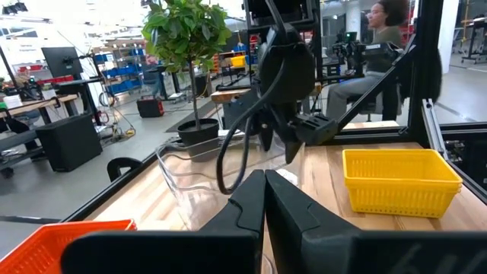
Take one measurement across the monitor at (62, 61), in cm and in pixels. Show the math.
Real size ≈ 43.3 cm
Edge pixels: (58, 47), (67, 74)
Apparent size = sqrt((67 - 58)^2 + (74 - 47)^2) = 28 px
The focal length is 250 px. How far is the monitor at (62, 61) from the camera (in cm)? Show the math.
Distance = focal length * real size / apparent size = 250 * 43.3 / 28 = 386.6 cm
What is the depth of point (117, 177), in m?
0.721
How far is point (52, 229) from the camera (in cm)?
40.1
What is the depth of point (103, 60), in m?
4.735
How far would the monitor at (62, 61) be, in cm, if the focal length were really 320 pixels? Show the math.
Distance = focal length * real size / apparent size = 320 * 43.3 / 28 = 494.9 cm
